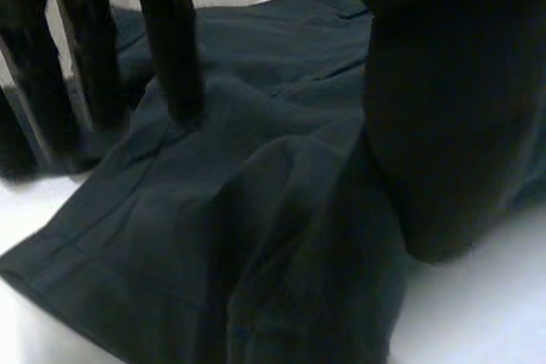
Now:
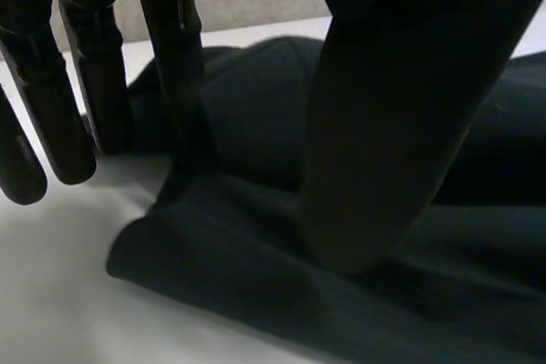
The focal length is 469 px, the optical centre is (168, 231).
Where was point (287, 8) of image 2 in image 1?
out of view
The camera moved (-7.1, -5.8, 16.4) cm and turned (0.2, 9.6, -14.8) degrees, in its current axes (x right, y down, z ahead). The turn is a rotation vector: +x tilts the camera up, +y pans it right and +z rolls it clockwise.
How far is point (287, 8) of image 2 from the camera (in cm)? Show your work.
Same point in image 1: out of view, so can't triangulate
Depth by eye ≈ 61.7 cm
